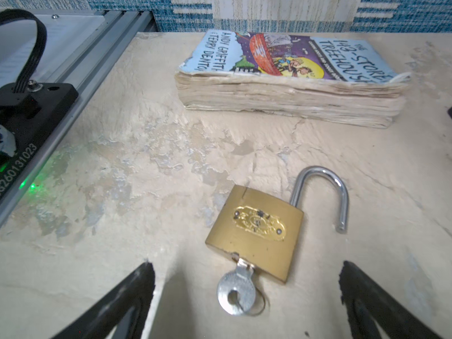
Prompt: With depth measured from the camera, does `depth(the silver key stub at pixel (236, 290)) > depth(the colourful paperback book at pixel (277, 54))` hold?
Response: no

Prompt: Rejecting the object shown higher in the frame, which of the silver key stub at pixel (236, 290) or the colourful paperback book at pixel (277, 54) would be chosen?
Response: the silver key stub

